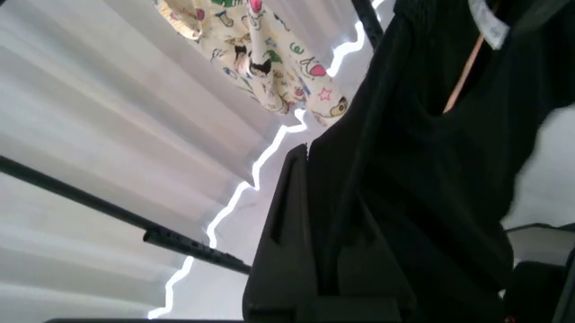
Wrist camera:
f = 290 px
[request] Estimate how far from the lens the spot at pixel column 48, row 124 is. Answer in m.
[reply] 0.93 meters
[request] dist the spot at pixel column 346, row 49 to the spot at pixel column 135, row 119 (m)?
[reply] 1.14 meters
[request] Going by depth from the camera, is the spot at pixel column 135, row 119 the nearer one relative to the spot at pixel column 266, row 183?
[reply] Yes
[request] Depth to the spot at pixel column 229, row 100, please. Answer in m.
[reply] 1.35 meters
